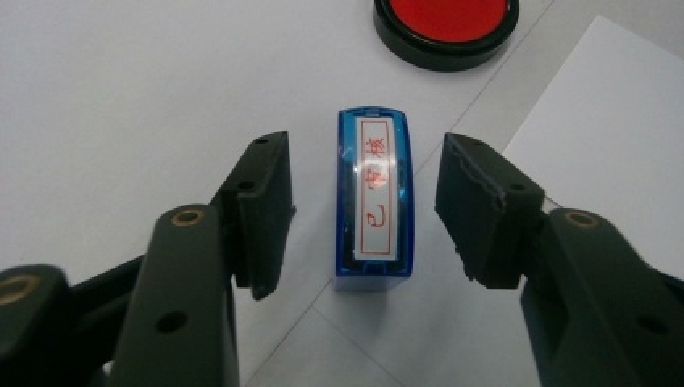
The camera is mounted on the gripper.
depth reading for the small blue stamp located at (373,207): 9 centimeters
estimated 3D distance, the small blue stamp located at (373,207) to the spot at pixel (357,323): 6 centimeters
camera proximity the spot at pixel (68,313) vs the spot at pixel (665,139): the spot at pixel (68,313)
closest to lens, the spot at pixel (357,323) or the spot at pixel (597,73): the spot at pixel (357,323)
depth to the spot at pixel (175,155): 15 centimeters
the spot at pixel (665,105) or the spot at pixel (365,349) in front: the spot at pixel (365,349)
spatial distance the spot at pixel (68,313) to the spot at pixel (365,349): 9 centimeters
